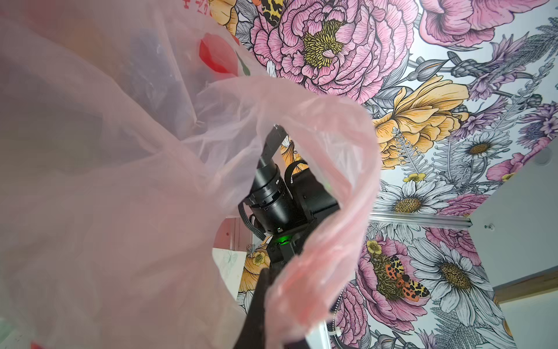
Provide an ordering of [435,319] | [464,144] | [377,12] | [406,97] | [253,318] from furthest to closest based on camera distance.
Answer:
1. [435,319]
2. [464,144]
3. [406,97]
4. [377,12]
5. [253,318]

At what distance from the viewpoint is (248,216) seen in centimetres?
26.8

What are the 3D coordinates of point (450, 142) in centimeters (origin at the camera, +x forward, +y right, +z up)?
(60.7, 55.2, 7.9)

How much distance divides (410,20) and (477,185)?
67.6cm

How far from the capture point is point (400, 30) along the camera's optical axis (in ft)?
1.360

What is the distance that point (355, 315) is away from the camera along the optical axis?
764mm

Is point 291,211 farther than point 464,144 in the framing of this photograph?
No

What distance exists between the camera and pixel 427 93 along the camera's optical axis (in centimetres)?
50.6

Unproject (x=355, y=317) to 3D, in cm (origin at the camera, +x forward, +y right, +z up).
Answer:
(76.0, 32.1, -54.0)

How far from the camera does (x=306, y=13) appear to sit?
41.2 cm

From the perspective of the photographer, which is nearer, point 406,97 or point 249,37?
point 249,37

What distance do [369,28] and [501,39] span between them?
0.270 metres

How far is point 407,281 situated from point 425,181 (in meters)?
0.391

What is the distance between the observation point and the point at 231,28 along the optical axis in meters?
0.447

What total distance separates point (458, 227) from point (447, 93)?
69.5cm

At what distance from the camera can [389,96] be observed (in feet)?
1.727

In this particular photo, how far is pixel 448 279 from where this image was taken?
2.573 ft

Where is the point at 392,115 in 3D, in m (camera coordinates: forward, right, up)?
(0.566, 0.344, 0.145)

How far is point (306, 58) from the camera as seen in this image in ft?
1.567

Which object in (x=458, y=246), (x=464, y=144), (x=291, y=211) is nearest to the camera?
(x=291, y=211)

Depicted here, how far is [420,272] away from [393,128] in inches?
24.17

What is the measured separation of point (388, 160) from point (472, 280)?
1.901ft

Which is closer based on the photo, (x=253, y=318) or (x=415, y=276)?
(x=253, y=318)
